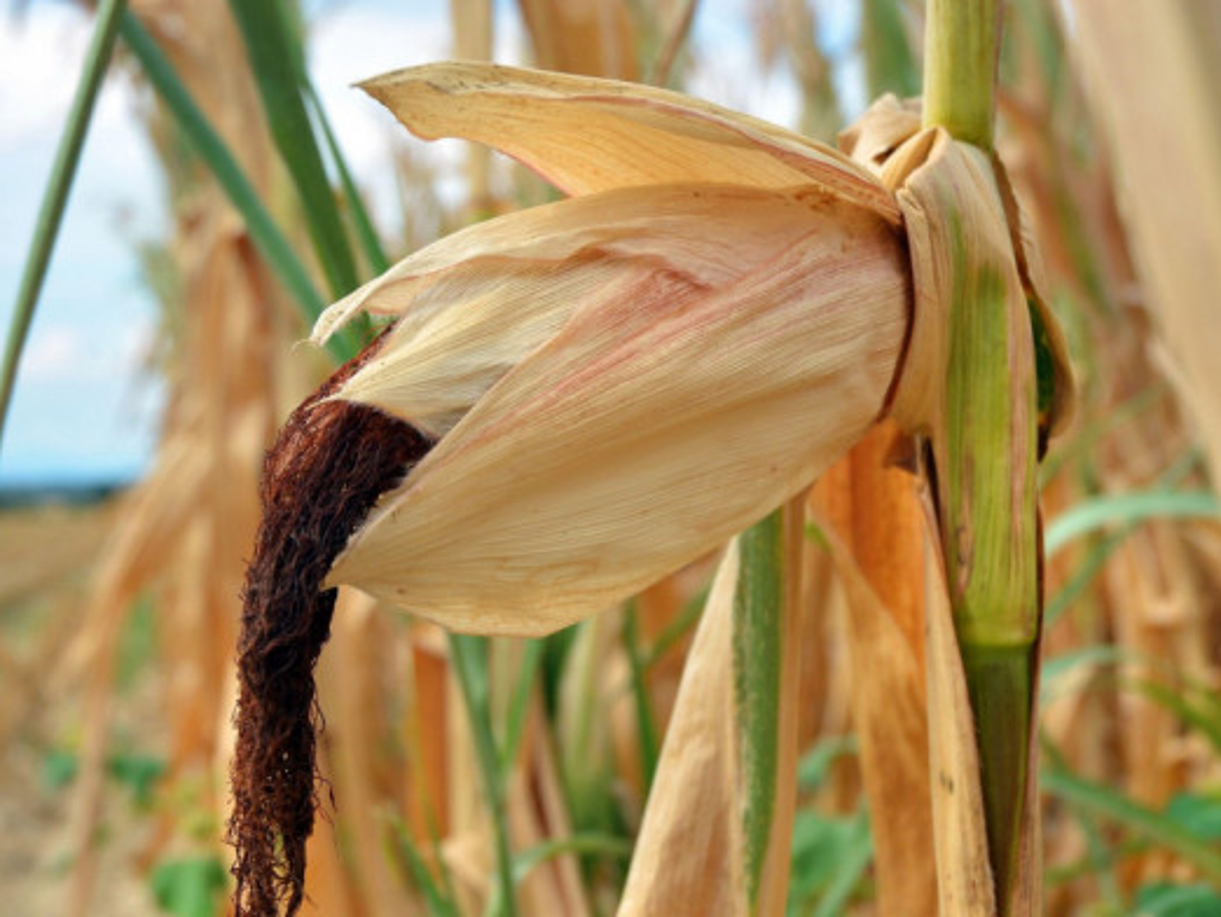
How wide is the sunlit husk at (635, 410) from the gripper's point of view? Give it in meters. Approximately 0.095 m
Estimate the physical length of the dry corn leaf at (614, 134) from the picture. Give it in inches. Approximately 5.3 in
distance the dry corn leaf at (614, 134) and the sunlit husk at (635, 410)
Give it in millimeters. Approximately 79 mm
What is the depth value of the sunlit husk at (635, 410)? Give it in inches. Approximately 17.3 in
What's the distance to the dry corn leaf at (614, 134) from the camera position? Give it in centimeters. Approximately 47.2 cm
